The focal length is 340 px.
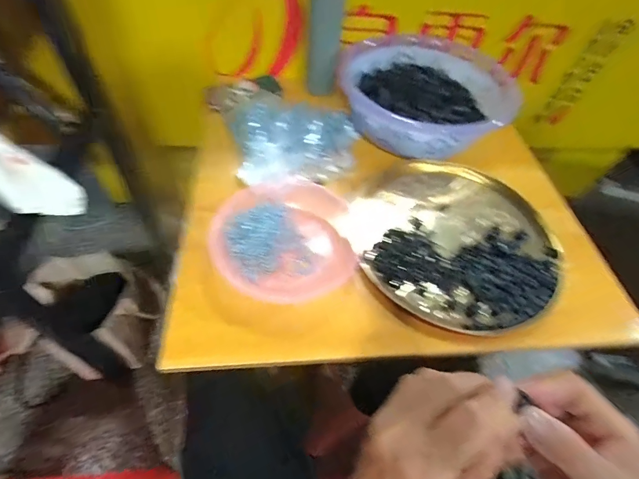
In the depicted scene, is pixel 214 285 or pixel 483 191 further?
pixel 483 191

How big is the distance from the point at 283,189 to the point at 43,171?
33.0 cm

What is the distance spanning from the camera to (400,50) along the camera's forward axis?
67.1 cm

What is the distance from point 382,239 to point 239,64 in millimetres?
483

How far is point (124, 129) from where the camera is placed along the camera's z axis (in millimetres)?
773

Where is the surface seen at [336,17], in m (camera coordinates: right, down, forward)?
(0.029, -0.394, 0.603)

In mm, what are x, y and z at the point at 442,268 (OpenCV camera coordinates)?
(167, 39, 459)

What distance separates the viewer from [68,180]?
0.499 meters

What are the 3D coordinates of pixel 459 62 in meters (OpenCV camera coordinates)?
(0.262, -0.331, 0.634)

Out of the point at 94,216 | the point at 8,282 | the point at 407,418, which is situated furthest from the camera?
the point at 94,216

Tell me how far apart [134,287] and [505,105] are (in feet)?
2.674

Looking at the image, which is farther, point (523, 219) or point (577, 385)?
point (523, 219)

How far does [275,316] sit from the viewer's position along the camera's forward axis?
42.5 cm

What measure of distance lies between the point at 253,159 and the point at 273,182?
0.052 metres

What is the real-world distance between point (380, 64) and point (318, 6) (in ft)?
0.487

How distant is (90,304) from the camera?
794mm

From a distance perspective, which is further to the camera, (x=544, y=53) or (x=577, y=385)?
(x=544, y=53)

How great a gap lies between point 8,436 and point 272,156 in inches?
34.53

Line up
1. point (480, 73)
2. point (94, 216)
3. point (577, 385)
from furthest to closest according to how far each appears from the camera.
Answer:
point (94, 216) > point (480, 73) > point (577, 385)

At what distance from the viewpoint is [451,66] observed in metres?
0.647

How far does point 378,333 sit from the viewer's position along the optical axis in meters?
0.422

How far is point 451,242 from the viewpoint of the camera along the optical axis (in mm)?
481

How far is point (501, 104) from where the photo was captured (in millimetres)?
579
